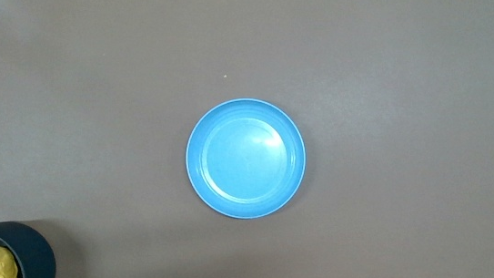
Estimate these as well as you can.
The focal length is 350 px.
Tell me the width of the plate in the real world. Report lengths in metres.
0.195 m.
